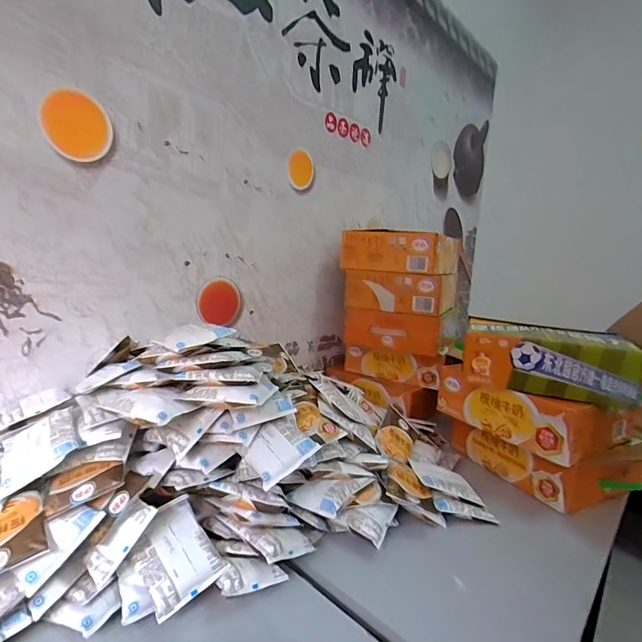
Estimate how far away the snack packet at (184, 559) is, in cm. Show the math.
Edges: (158, 509), (206, 589)
True size ≈ 12.4 cm
Size in pixels = √((206 - 158)² + (589 - 509)²) = 93 px
Focal length ≈ 410 px
Distance = focal length · true size / size in pixels = 410 · 12.4 / 93 = 54.7 cm
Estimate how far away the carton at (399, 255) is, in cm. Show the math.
Edges: (340, 248), (459, 255)
True size ≈ 36.5 cm
Size in pixels = √((459 - 340)² + (255 - 248)²) = 119 px
Distance = focal length · true size / size in pixels = 410 · 36.5 / 119 = 125.8 cm
